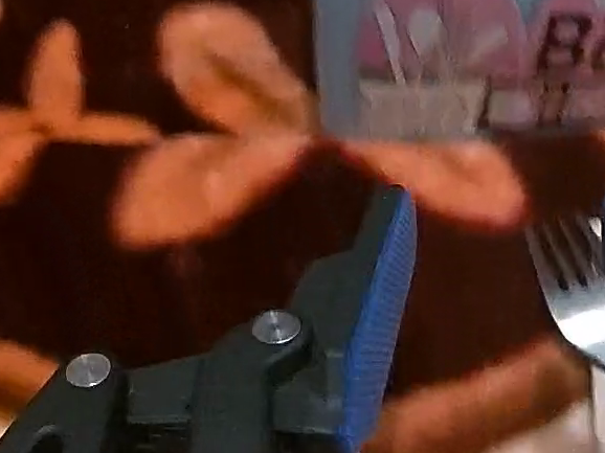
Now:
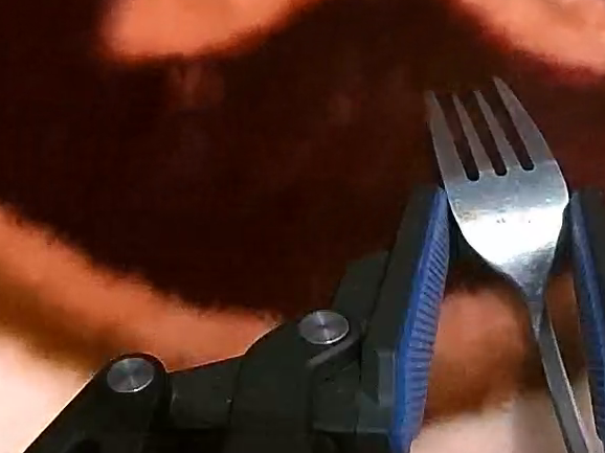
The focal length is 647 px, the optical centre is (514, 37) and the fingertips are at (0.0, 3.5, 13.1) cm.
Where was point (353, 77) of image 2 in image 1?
[303, 246]
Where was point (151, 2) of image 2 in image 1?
[146, 202]
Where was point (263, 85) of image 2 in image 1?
[234, 260]
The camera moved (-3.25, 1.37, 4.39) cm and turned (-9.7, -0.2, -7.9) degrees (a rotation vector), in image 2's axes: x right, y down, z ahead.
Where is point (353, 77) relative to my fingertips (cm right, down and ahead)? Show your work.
In image 1: (303, 246)
Lens distortion: too large to triangulate
Depth: about 14.3 cm
Right of the camera = (x - centre x) * depth / focal length = (353 - 514) * 14.3 / 647 = -3.6 cm
Down from the camera = (y - centre y) * depth / focal length = (77 - 37) * 14.3 / 647 = 0.9 cm
Offset = (right, down, depth) - fingertips = (-3.6, 0.9, 14.3) - (0.0, 3.5, 13.1) = (-3.6, -2.6, 1.2) cm
Between the fingers? no
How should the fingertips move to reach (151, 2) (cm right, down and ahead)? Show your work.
In image 1: (146, 202)
Lens distortion: too large to triangulate
Depth: about 14.0 cm
Right of the camera: about -8.9 cm
Down from the camera: about -0.8 cm
Offset = (right, down, depth) - fingertips = (-8.9, -0.8, 14.0) - (0.0, 3.5, 13.1) = (-8.9, -4.3, 0.9) cm
Between the fingers? no
